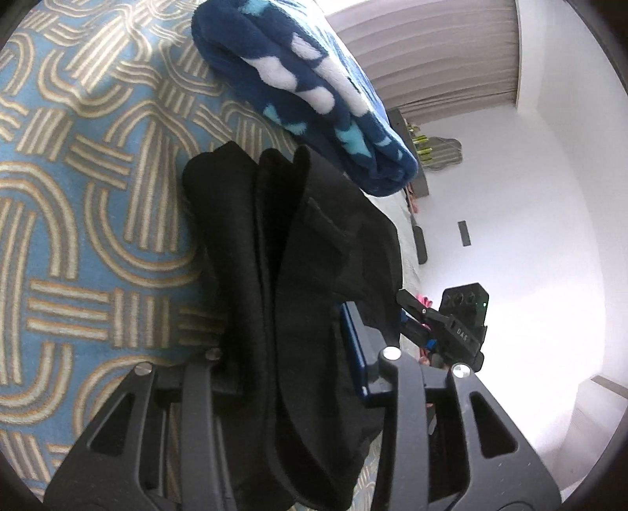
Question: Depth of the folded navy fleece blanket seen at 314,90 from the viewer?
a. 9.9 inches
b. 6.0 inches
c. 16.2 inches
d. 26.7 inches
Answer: b.

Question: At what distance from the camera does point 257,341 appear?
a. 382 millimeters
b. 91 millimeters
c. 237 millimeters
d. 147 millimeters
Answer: b.

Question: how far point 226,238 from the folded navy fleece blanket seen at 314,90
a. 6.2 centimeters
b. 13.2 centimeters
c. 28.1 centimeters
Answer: b.

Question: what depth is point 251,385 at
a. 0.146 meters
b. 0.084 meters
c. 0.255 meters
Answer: b.

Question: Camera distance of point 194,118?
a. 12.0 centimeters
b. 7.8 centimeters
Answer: a.

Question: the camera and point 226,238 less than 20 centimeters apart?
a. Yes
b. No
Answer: a.

